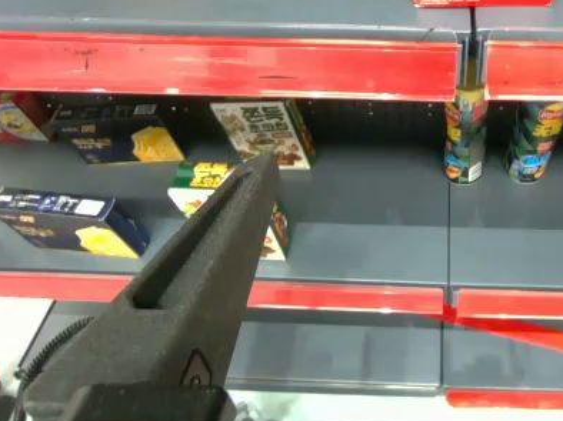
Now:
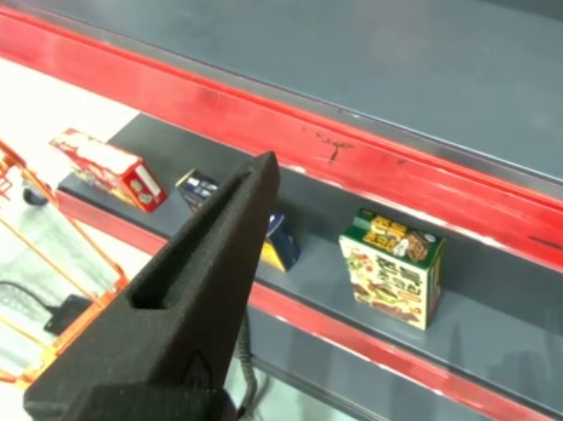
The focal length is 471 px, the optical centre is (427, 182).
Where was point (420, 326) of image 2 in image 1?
[279, 256]
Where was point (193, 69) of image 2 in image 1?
out of view
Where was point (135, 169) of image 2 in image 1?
out of view
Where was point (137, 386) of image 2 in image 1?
on the gripper
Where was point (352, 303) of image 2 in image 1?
hidden
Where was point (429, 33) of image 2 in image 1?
out of view
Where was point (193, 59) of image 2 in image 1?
out of view
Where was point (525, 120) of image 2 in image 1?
out of view
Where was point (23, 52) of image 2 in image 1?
out of view
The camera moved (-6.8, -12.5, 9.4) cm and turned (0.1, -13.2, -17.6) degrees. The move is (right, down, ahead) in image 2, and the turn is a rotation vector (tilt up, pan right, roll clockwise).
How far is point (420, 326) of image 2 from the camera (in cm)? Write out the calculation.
Same point in image 1: (279, 256)
Lens distortion: small
Corrected for the turn = (279, 256) rotated by (-0.1, 13.2, 17.6) degrees = (376, 223)
Parallax in y = 223 - 326 = -103 px
Pixels from centre = 223 - 182 = 41 px
Depth = (focal length × move down - pixels from centre × move ahead) / parallax = (471 × (-12.5) - 41 × 9.4) / (-103) = (-5887.5 - 385.4) / (-103) = -6272.9 / (-103) = 60.9 cm
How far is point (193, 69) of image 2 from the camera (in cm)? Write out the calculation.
Same point in image 1: out of view, so can't triangulate
Depth by eye ≈ 29.8 cm
